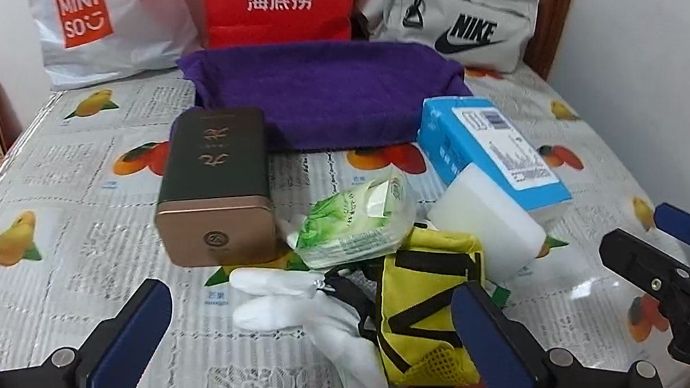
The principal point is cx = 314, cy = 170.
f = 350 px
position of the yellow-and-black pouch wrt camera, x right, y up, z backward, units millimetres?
[71, -83, -198]

